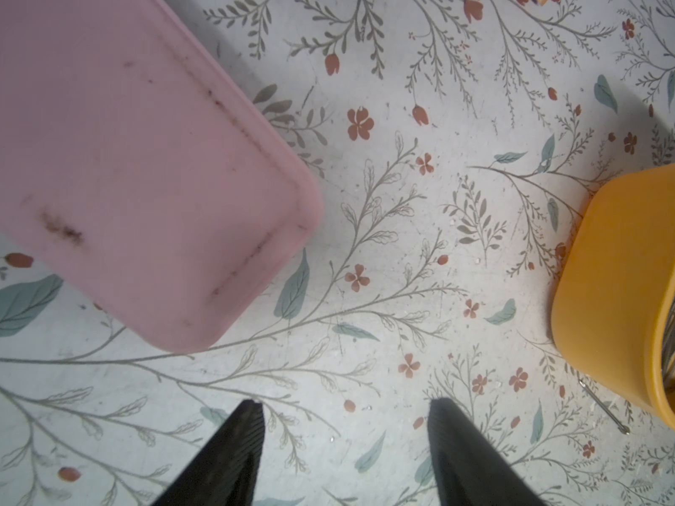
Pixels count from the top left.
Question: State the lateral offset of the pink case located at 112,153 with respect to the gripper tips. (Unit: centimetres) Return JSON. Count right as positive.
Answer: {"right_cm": -7.8}

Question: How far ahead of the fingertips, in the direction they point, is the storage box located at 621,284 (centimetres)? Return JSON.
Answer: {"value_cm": 7.7}

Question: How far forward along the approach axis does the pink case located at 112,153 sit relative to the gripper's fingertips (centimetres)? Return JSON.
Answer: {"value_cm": 3.8}

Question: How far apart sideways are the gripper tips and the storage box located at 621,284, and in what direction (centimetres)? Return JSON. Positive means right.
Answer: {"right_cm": 16.3}

